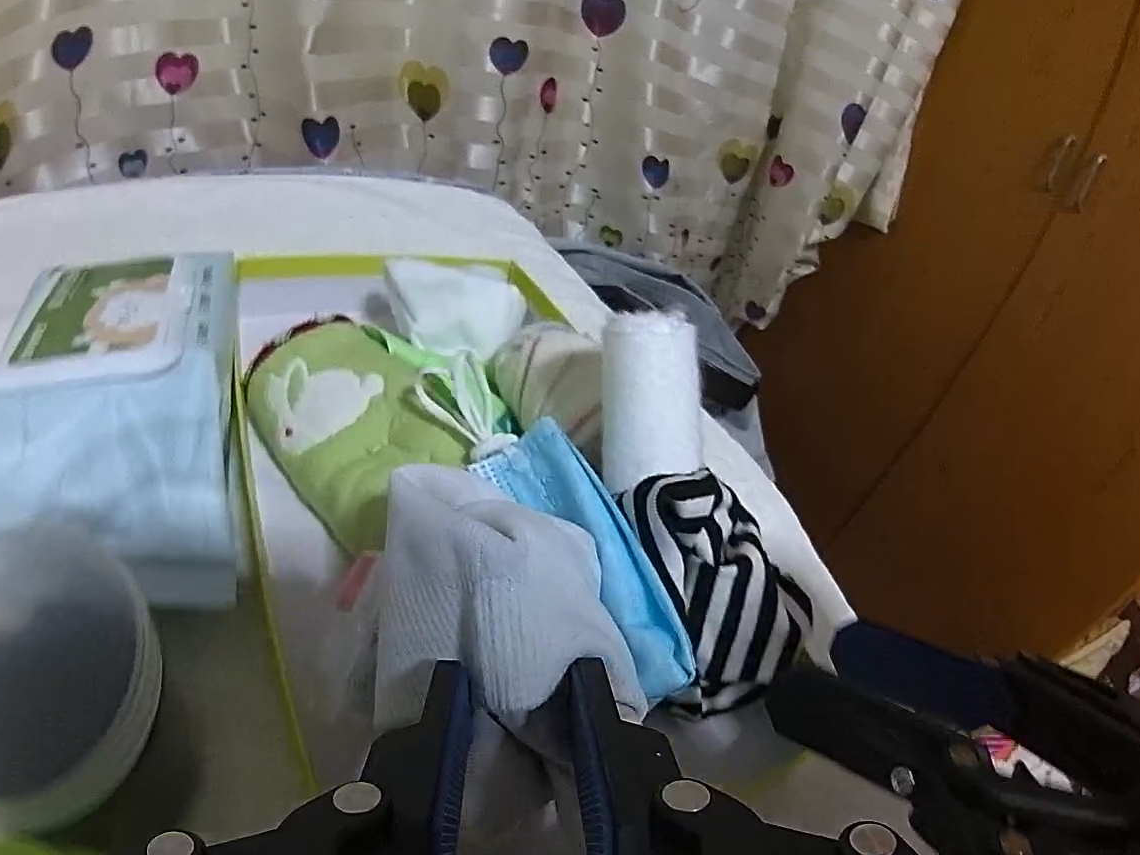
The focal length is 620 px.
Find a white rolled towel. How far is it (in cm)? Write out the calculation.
Position in the image: (651, 400)
Edge pixels: (601, 403), (700, 403)
Size in the image = 700 - 601 = 99 px
Actual size ≈ 3.1 cm
Distance from the camera = focal length * actual size / size in the image = 620 * 3.1 / 99 = 19.4 cm
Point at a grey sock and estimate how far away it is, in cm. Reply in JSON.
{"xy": [486, 580], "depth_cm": 11.9}
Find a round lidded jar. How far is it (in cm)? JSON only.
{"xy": [25, 670], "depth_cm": 9.8}
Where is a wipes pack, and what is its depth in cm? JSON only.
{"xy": [115, 400], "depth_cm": 13.9}
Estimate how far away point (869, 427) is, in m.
0.854
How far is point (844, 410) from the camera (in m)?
0.891
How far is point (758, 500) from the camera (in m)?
0.285
